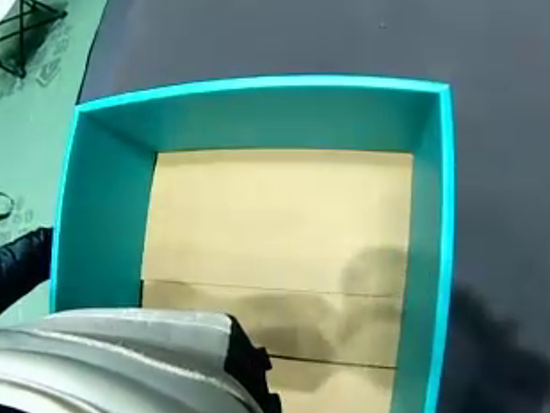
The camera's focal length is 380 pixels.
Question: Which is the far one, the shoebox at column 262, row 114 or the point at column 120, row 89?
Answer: The farther one is the point at column 120, row 89.

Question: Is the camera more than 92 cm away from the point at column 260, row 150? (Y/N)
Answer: N

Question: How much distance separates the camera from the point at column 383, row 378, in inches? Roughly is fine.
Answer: 13 in, roughly.

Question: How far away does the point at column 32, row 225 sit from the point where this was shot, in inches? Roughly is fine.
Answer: I'd say 56 in.

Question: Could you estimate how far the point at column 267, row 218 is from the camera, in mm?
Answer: Roughly 378 mm.

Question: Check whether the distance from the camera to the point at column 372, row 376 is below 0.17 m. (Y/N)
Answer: N

